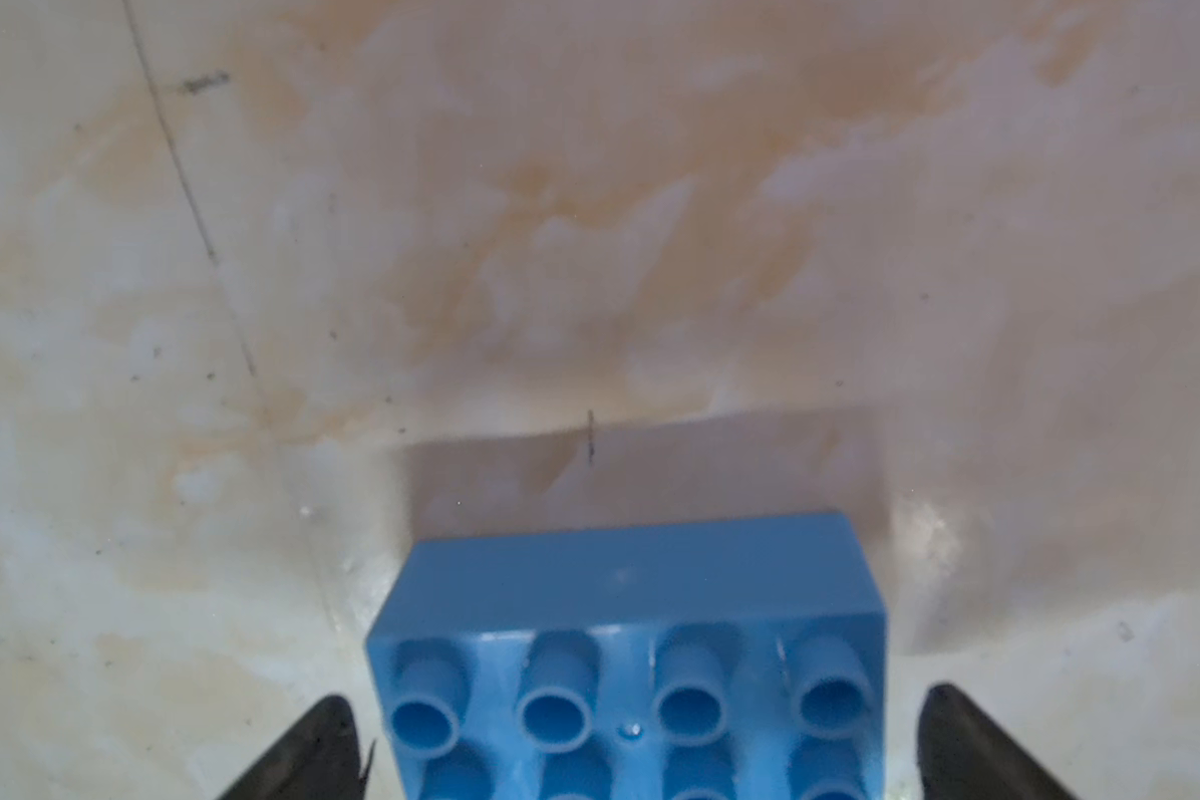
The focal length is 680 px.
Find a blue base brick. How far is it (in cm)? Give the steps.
Pixel: (614, 678)
Endpoints: (379, 692), (884, 674)
Size in the image = sqrt((884 - 379)^2 + (692 - 674)^2) = 505 px
Real size: about 6.1 cm
Depth = focal length * real size / size in the image = 680 * 6.1 / 505 = 8.2 cm
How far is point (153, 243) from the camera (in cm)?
8.9
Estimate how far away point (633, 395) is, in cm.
9.3
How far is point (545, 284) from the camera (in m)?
0.088
